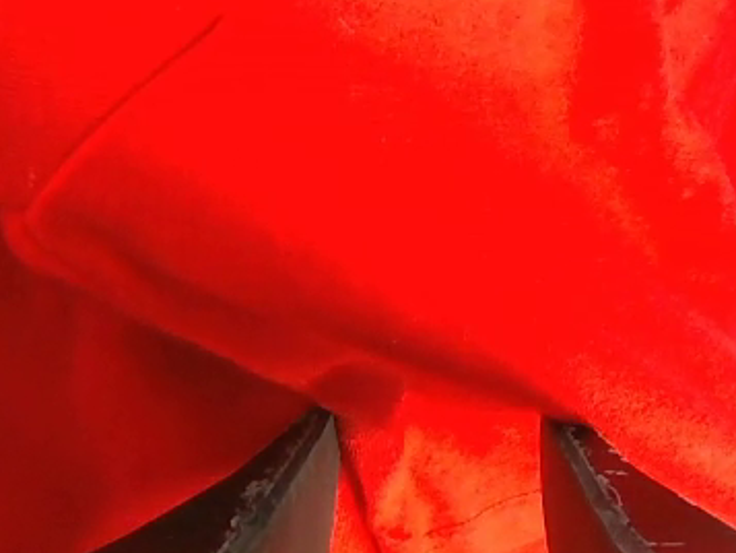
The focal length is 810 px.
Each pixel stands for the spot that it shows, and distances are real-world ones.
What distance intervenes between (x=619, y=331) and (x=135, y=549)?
0.394ft

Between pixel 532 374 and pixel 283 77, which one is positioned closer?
pixel 283 77

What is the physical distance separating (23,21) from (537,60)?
8.9 centimetres

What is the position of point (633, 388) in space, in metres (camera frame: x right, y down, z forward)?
(0.059, 0.025, 0.173)

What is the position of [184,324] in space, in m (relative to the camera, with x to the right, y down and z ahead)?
(-0.030, 0.008, 0.137)

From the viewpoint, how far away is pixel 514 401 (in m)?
0.17

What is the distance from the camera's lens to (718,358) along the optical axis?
0.18 meters

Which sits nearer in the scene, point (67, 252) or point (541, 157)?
point (67, 252)

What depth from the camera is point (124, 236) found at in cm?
12.1

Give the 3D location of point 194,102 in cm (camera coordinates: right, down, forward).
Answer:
(-2.5, -2.5, 12.1)

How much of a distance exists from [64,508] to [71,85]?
6.7 cm

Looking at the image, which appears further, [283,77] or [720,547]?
[283,77]

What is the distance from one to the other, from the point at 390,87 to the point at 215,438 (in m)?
0.07

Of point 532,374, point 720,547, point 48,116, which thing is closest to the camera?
point 720,547

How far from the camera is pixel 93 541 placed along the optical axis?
13.6 centimetres

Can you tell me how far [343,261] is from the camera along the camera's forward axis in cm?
13.9

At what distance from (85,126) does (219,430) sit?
5.9cm

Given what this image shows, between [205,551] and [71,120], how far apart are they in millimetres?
62

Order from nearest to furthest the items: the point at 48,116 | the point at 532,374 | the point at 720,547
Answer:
the point at 720,547, the point at 48,116, the point at 532,374

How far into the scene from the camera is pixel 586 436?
12.3 centimetres

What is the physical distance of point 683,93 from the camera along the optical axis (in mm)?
180

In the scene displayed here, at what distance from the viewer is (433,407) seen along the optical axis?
0.549 ft

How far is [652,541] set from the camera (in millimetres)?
82
